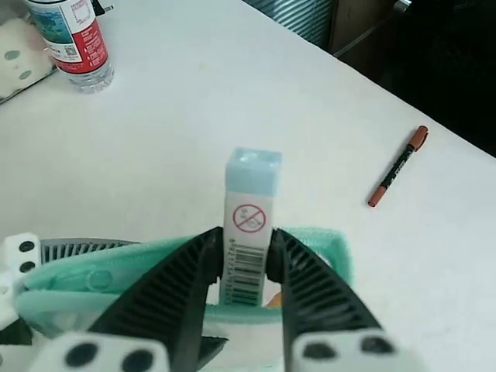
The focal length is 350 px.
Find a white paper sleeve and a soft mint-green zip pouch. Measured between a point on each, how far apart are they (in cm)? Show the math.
White paper sleeve: at (249, 204), depth ≈ 12.4 cm
Soft mint-green zip pouch: at (101, 278), depth ≈ 14.5 cm
Offset across the image ≈ 6.9 cm
Depth offset = 14.5 - 12.4 = 2.1 cm
Total distance = sqrt(offset across the image^2 + depth offset^2) = sqrt(6.9^2 + 2.1^2) = 7.2 cm
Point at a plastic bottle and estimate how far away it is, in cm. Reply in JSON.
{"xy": [74, 42], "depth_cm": 38.4}
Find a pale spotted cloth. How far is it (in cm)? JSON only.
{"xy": [13, 58], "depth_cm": 40.7}
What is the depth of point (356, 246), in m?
0.358
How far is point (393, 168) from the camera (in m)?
0.403
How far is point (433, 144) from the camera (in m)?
0.434
